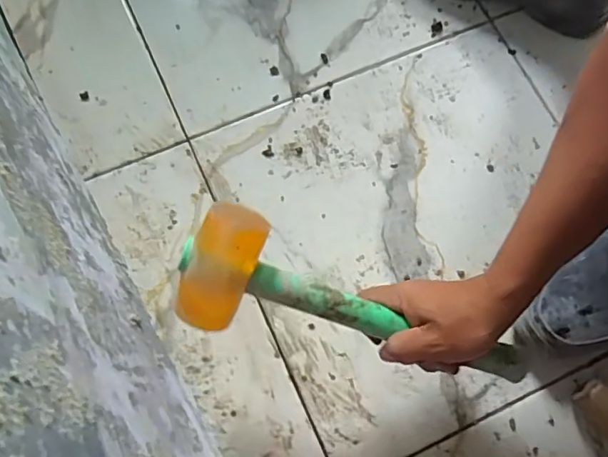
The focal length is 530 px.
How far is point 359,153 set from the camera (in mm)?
598

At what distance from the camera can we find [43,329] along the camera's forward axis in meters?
0.219

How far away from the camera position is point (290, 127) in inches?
23.86

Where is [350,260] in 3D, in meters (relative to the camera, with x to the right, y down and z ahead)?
(0.050, 0.034, 0.565)

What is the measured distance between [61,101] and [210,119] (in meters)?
0.174

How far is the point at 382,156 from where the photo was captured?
0.599 meters

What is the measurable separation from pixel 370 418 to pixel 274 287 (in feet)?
0.668

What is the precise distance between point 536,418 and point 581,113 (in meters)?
0.316

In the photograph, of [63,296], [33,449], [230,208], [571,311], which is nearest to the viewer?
[33,449]

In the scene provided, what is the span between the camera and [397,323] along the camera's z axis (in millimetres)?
435

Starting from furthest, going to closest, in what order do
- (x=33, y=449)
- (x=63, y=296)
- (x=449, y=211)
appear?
1. (x=449, y=211)
2. (x=63, y=296)
3. (x=33, y=449)

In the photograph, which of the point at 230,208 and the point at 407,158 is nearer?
the point at 230,208

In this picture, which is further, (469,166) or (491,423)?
(469,166)

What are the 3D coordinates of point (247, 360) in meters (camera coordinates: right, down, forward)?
(-0.056, 0.132, 0.530)

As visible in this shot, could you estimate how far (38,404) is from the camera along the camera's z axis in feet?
0.601

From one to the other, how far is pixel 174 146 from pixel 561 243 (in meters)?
0.409

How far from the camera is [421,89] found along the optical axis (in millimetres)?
627

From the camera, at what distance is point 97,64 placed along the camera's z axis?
0.620 meters

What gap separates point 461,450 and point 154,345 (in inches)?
12.81

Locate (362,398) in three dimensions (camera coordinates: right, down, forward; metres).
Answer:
(0.059, 0.170, 0.529)

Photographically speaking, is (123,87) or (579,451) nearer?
(579,451)

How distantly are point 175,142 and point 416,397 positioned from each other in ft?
1.243

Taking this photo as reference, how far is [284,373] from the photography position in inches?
20.90
